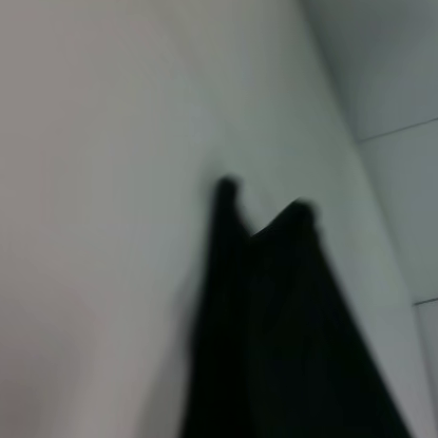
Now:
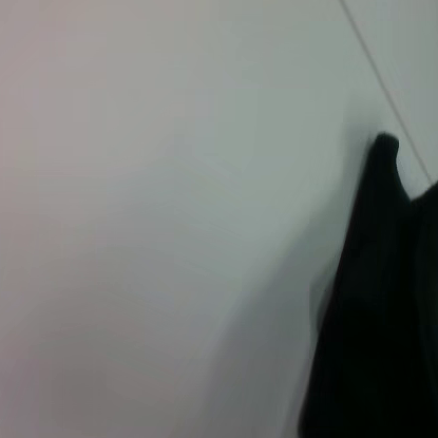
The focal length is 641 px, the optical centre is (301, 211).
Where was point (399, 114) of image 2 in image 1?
[232, 124]
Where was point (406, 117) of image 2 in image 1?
[238, 127]
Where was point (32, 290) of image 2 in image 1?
out of view
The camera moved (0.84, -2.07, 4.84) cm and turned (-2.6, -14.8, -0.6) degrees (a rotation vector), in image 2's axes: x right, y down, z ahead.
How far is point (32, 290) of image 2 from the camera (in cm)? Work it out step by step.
Match in image 1: out of view, so can't triangulate
Depth by eye ~ 12.6 cm
